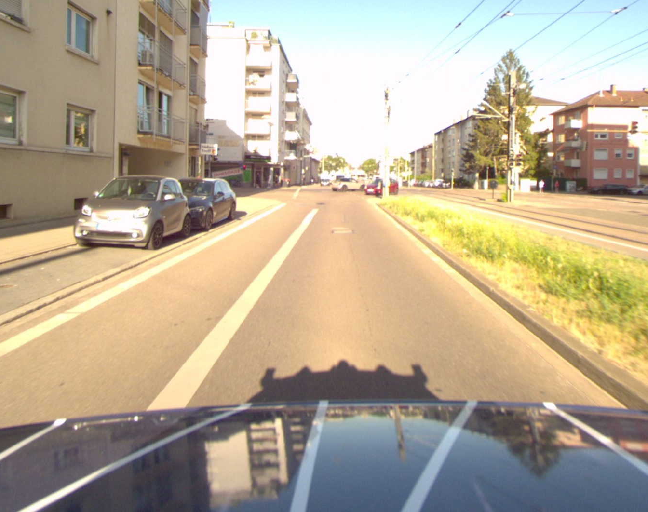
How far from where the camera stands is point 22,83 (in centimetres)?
1074

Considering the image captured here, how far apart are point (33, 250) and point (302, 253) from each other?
544cm

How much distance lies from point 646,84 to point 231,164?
60503 millimetres

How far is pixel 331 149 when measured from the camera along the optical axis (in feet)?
237

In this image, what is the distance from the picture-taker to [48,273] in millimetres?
7589

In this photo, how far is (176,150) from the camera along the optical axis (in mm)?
21841

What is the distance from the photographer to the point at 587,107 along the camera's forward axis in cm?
5782

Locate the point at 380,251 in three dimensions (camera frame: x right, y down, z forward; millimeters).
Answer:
(1106, -122, 8746)

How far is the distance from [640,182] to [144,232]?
6390 cm

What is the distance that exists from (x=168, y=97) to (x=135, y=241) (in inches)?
581

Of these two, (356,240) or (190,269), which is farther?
(356,240)

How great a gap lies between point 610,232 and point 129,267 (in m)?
12.3

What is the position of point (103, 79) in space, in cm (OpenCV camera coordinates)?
(-757, -604, 1430)

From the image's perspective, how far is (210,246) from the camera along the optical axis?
35.2 ft

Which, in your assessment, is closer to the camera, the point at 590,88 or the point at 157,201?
the point at 157,201

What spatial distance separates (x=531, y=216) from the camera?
15.8 meters

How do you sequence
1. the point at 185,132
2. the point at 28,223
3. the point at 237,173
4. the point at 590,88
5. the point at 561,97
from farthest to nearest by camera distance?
the point at 561,97 → the point at 590,88 → the point at 237,173 → the point at 185,132 → the point at 28,223

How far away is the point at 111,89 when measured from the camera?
1481cm

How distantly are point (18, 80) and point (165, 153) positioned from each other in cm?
1303

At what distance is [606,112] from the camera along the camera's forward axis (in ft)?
188

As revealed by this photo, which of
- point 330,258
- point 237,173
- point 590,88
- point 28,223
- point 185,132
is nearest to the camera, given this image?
point 330,258

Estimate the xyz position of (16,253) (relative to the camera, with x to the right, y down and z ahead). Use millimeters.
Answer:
(-5979, -80, 8672)

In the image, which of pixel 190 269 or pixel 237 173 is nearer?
pixel 190 269
